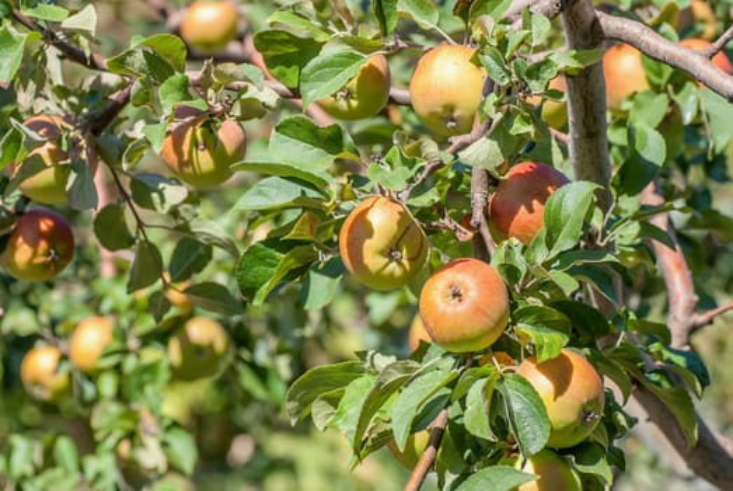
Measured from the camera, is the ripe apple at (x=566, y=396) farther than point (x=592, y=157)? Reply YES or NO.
NO
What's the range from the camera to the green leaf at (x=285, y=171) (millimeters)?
Roughly 1397 millimeters.
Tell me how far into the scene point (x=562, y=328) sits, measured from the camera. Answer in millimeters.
Close to 1333 millimeters.
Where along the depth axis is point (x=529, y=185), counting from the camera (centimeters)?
Depth: 140.4 centimeters.
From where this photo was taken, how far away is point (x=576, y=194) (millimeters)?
Roughly 1372 millimeters from the viewpoint.
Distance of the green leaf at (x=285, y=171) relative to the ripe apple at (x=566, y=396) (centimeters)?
Around 29.3 centimeters.
